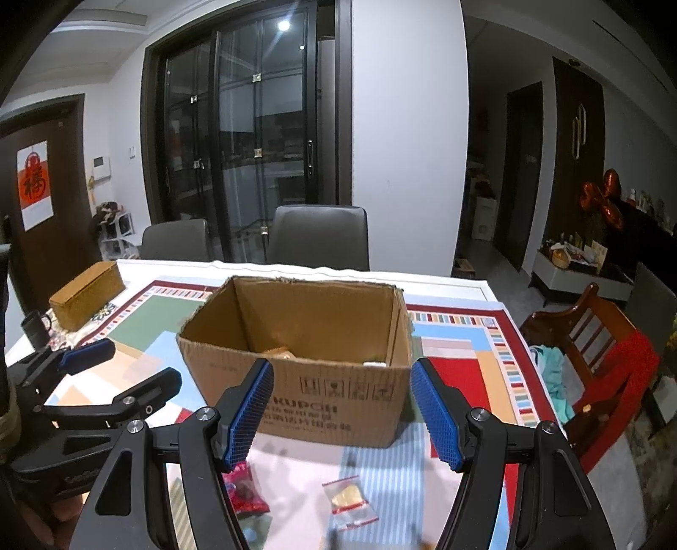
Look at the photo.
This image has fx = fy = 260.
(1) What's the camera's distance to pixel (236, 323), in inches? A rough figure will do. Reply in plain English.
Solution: Seen from the camera, pixel (236, 323) lies at a depth of 14 inches.
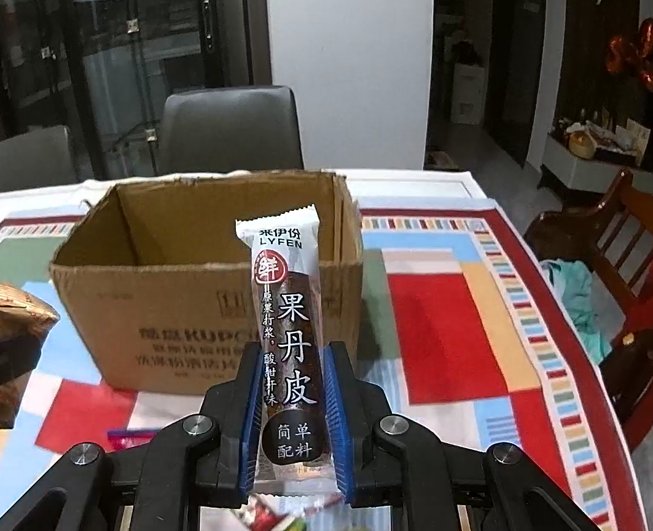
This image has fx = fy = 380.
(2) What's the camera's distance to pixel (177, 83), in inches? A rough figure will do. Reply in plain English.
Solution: Seen from the camera, pixel (177, 83) lies at a depth of 54 inches.
